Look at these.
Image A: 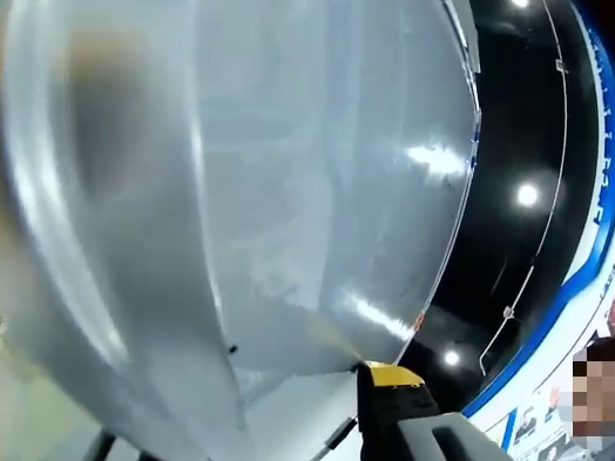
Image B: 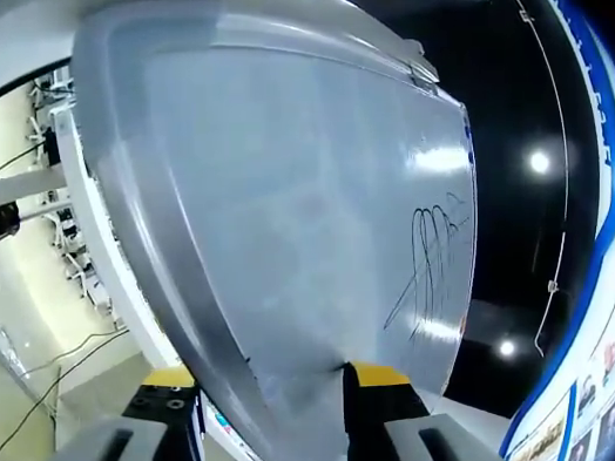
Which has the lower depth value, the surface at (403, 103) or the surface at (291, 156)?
It looks like the surface at (291, 156) is nearer.
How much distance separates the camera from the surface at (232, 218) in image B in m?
The surface at (232, 218) in image B sits about 0.07 meters away.
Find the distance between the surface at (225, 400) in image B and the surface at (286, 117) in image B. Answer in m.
Somewhere around 0.10 meters.
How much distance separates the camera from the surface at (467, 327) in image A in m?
Looks like 1.70 meters.
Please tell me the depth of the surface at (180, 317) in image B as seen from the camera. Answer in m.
0.06 meters, roughly.
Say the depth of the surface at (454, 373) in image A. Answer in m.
Roughly 1.69 meters from the viewpoint.
